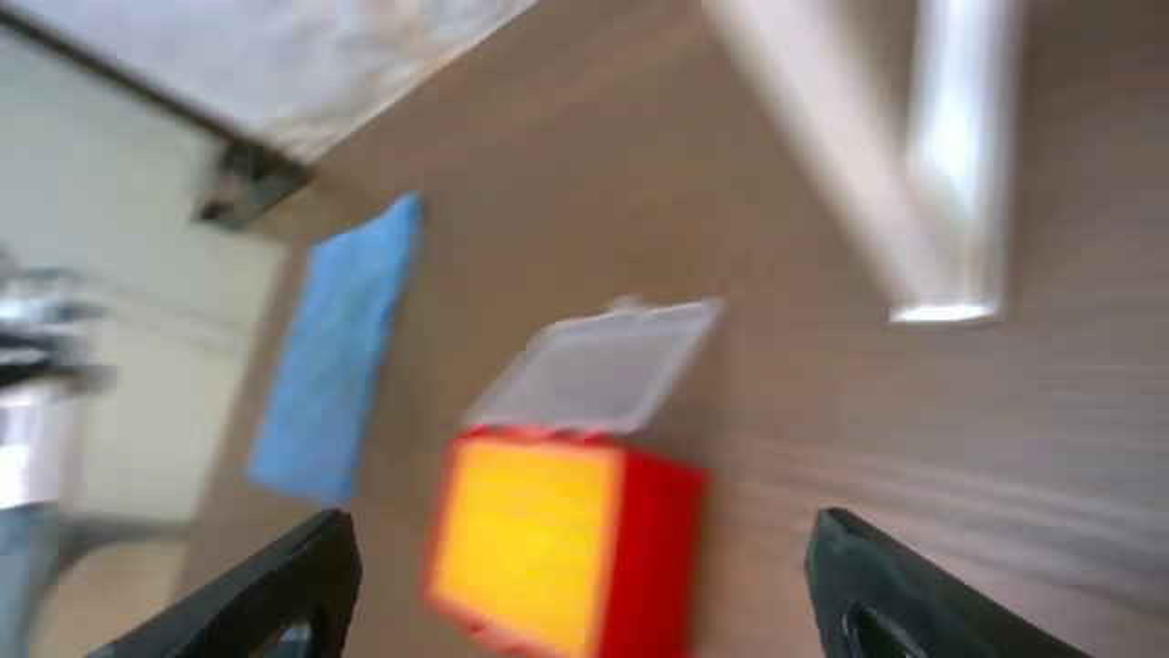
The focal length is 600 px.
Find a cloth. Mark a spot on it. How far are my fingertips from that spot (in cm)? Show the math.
Where the fingertips would meet: at (582, 517), depth ~ 9.9 cm
Cloth: at (338, 351), depth ~ 64.9 cm
Ahead = object depth - fingertip depth = 64.9 - 9.9 = 55.0 cm
Right of the fingertips ~ -26.2 cm
Down from the fingertips ~ -1.0 cm
Distance = sqrt(ahead**2 + right**2 + down**2) = sqrt(55.0**2 + (-26.2)**2 + (-1.0)**2) = 60.9 cm
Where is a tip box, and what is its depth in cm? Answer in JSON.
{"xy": [556, 527], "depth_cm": 24.8}
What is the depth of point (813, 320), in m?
0.26
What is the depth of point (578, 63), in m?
0.47
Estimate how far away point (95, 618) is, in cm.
128.9
